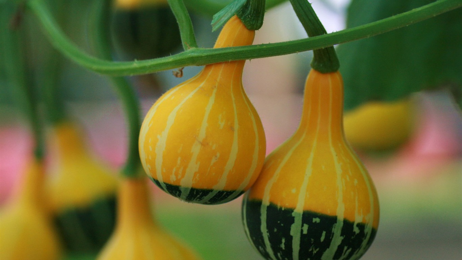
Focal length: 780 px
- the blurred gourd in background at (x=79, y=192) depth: 0.790 m
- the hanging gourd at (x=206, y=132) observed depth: 0.455 m
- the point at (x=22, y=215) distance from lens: 0.728 m
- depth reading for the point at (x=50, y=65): 0.780 m
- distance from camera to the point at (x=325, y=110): 0.512 m
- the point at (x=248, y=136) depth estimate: 0.464 m
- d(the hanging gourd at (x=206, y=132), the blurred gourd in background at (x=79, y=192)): 0.369 m
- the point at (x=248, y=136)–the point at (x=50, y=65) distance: 0.376 m
